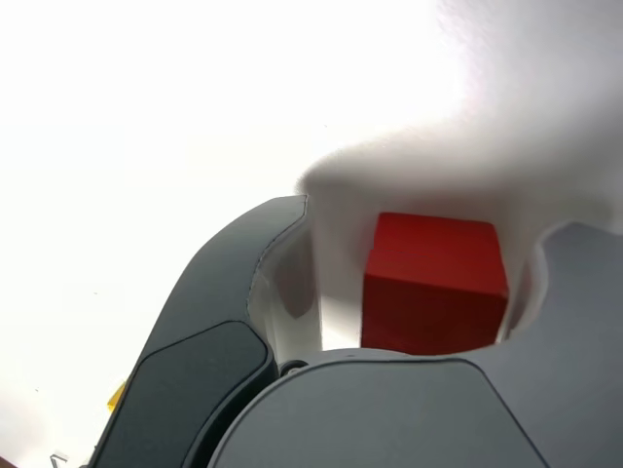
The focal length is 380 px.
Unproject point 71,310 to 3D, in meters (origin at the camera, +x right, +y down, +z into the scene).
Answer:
(-0.157, 0.050, 0.249)

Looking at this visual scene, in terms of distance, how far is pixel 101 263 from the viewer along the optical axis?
0.212 meters

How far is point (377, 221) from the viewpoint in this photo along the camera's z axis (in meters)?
0.148

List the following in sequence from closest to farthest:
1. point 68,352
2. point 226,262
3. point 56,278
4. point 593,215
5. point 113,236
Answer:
point 226,262 → point 593,215 → point 113,236 → point 56,278 → point 68,352

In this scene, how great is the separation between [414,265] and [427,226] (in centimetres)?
2.5

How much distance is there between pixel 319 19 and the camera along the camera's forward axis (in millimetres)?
115

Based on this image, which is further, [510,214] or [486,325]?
[510,214]

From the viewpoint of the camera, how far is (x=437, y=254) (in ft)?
0.387

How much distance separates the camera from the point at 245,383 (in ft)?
0.214

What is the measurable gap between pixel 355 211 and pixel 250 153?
0.047m

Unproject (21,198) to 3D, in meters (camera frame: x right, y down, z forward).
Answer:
(-0.154, -0.019, 0.202)

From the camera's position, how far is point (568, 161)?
11.7cm

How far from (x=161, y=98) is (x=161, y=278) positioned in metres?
0.098

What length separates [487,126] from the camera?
0.118 metres

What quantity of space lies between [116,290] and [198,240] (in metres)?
0.079

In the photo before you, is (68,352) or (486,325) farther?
(68,352)

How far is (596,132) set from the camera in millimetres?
110

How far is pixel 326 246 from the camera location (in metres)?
0.161

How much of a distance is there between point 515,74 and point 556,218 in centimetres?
5.1

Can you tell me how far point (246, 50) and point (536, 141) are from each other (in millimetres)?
98

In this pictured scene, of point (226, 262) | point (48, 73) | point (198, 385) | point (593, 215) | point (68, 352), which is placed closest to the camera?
point (198, 385)

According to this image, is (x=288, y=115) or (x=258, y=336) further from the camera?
(x=288, y=115)

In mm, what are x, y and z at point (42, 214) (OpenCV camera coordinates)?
(-144, -11, 204)
